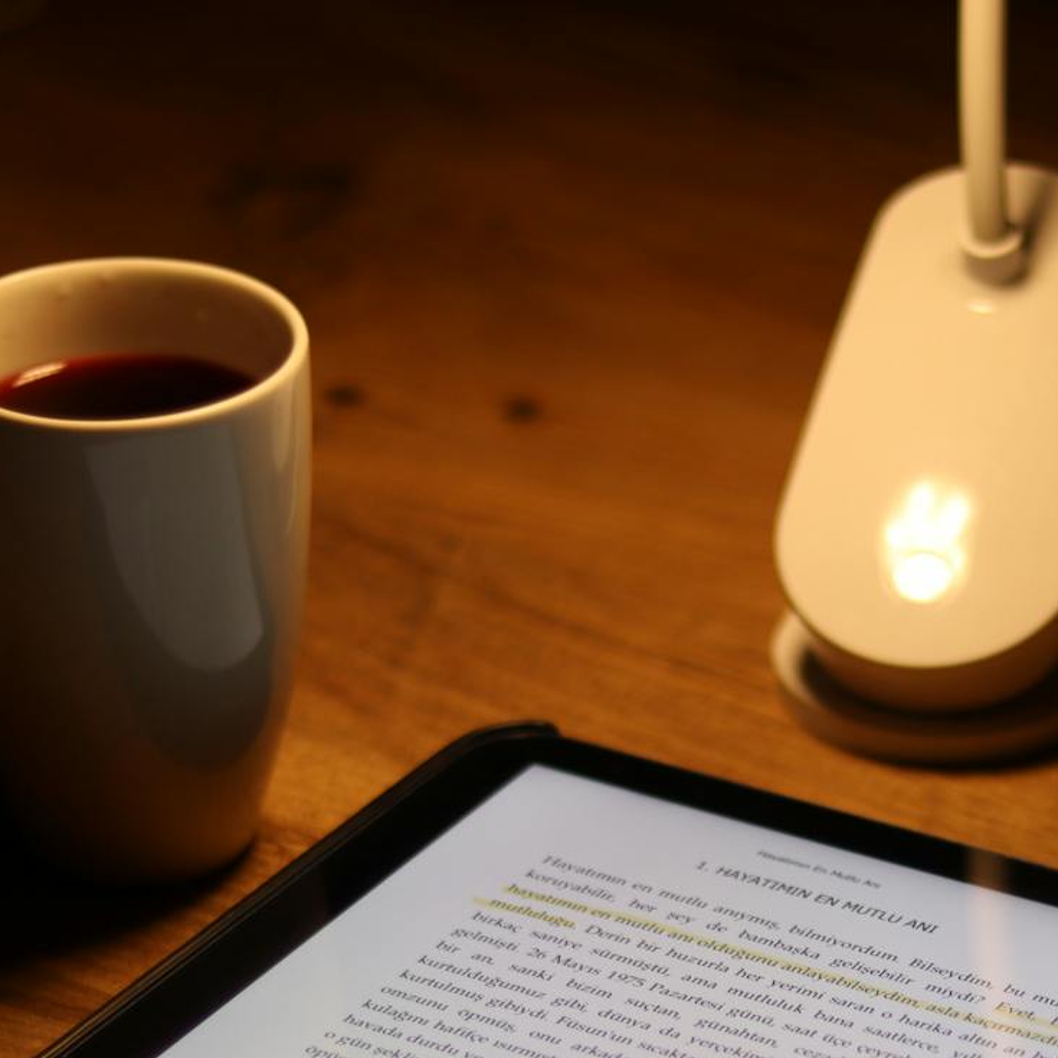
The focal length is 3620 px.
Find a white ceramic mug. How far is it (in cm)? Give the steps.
Pixel: (105, 556)
Edges: (68, 264), (144, 875)
Apparent size = √((144 - 68)² + (875 - 264)²) = 616 px
Real size ≈ 11.9 cm
Distance = focal length × real size / apparent size = 3620 × 11.9 / 616 = 69.9 cm
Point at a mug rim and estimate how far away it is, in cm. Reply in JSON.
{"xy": [120, 267], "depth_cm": 71.8}
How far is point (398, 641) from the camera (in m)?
0.822
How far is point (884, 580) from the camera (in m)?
0.774
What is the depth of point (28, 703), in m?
0.704
